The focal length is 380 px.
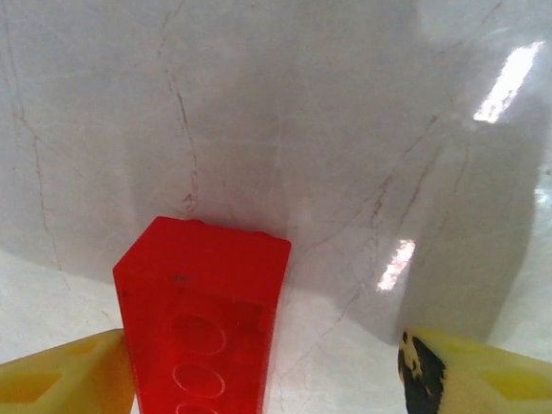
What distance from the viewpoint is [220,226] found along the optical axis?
83 millimetres

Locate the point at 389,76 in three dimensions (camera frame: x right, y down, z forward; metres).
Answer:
(0.020, -0.023, 0.066)

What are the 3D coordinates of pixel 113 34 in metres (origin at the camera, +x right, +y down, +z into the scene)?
(-0.031, -0.033, 0.070)

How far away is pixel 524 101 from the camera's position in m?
0.065

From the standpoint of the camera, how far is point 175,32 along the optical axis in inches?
2.69

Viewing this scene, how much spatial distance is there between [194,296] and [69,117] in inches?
1.94

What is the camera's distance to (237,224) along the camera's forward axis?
8.8 cm

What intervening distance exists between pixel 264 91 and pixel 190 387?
0.225 ft

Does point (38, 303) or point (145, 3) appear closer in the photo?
point (145, 3)

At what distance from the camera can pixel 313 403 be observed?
118 mm

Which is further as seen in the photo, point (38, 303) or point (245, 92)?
point (38, 303)

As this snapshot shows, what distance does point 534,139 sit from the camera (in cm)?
6.7

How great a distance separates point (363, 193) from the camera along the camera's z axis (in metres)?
0.078

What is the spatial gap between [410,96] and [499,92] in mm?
14

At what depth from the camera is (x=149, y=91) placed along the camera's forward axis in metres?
0.075

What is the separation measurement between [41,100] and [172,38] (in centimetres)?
3.5

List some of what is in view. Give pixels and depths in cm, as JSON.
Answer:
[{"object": "lone red brick", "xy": [204, 329], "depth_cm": 7.5}]

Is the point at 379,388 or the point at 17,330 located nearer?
the point at 379,388
